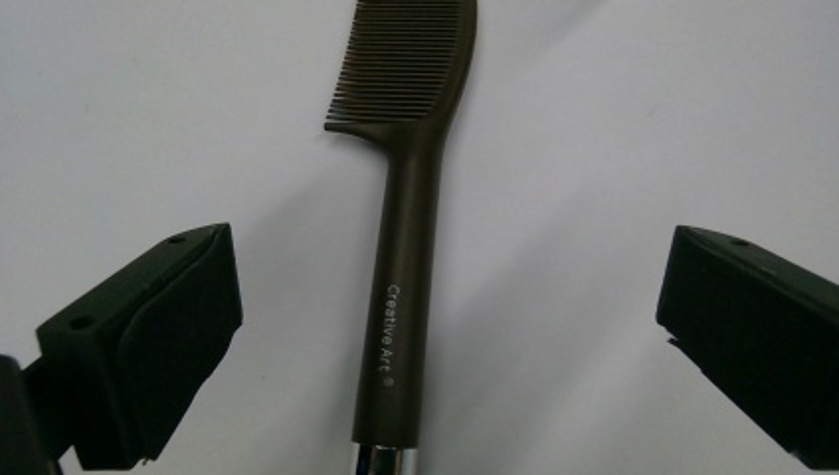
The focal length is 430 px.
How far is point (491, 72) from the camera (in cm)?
17.4
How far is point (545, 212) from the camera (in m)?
0.16
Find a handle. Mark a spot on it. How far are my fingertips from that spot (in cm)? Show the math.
Where the fingertips would meet: at (458, 245), depth ≈ 11.2 cm
Handle: at (388, 402), depth ≈ 11.6 cm
Forward = object depth - fingertip depth = 11.6 - 11.2 = 0.4 cm
Right of the fingertips ≈ -1.8 cm
Down from the fingertips ≈ 4.3 cm
Straight-line distance = sqrt(forward^2 + right^2 + down^2) = sqrt(0.4^2 + (-1.8)^2 + 4.3^2) = 4.7 cm
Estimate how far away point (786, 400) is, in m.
0.07
